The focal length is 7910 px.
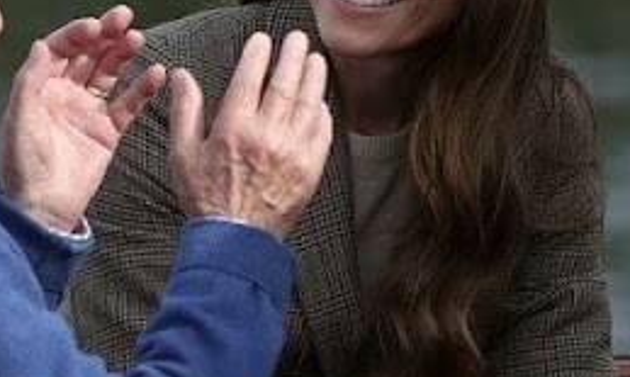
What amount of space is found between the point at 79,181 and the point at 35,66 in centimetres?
11

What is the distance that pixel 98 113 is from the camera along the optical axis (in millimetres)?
6579

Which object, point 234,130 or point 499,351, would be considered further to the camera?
point 499,351

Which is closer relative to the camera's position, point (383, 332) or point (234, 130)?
point (234, 130)

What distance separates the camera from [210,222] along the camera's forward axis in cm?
612

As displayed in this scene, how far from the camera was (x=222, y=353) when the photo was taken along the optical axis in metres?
6.03

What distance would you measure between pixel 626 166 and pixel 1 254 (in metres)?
24.9

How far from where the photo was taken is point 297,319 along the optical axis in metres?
7.78

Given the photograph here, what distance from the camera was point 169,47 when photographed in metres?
7.93

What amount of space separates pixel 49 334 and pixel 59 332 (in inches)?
1.1

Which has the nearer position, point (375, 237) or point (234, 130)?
point (234, 130)

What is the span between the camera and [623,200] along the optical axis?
2864 centimetres

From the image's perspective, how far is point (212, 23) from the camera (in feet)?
26.1

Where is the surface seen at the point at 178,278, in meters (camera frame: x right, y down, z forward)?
(-0.10, 0.07, 6.09)

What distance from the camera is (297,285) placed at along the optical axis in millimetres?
7756

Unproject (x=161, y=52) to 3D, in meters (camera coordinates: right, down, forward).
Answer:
(-0.15, -0.14, 7.93)

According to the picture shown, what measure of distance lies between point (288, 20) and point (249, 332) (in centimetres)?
196

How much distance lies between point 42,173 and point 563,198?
1392 mm

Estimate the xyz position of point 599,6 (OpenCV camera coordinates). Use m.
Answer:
(1.75, -1.12, 48.73)

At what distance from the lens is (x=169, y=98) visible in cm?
791

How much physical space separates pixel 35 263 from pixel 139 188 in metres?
1.40
